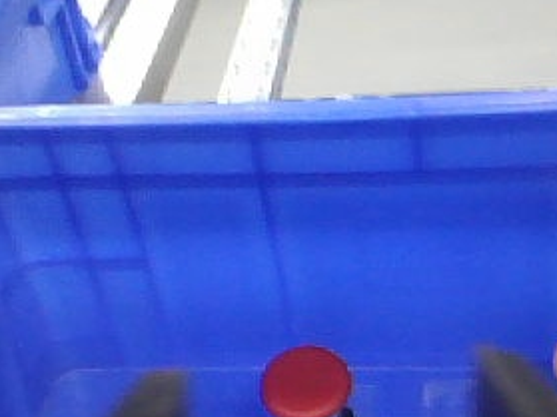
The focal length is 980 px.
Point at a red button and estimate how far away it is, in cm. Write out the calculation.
Location: (304, 378)
Edge pixels: (262, 385), (352, 385)
Apparent span = 352 - 262 = 90 px
Actual span: about 3.7 cm
Distance = focal length * actual span / apparent span = 980 * 3.7 / 90 = 40.3 cm
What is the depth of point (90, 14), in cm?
86.7
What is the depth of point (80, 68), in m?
0.736
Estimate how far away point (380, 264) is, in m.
0.458
